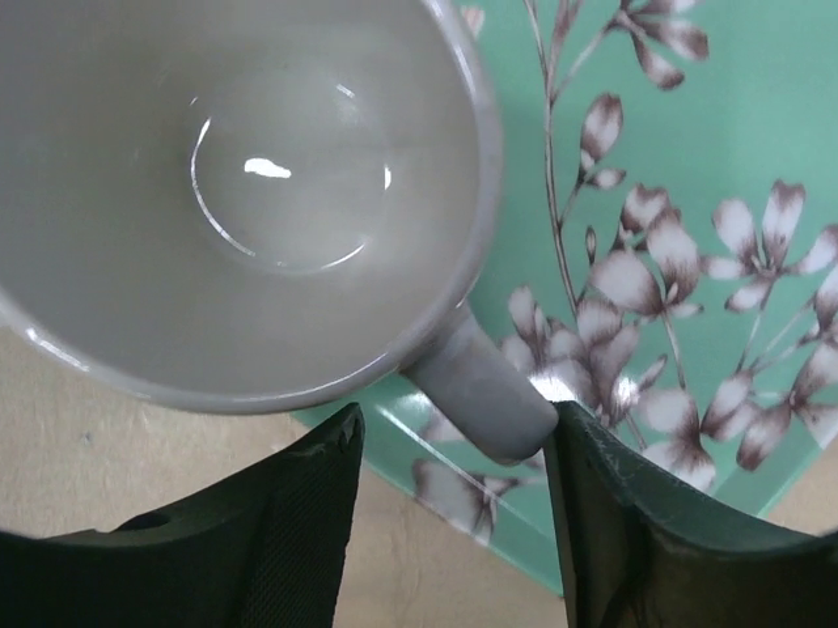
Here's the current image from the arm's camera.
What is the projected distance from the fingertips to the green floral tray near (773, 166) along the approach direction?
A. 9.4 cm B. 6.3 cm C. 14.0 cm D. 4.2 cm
A
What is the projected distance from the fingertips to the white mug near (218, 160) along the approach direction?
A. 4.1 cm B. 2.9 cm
A
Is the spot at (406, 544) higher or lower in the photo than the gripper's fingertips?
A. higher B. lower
B
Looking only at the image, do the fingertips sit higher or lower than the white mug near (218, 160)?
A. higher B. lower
B
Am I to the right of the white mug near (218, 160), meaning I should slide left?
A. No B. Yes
B
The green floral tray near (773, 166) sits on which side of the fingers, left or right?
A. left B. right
B
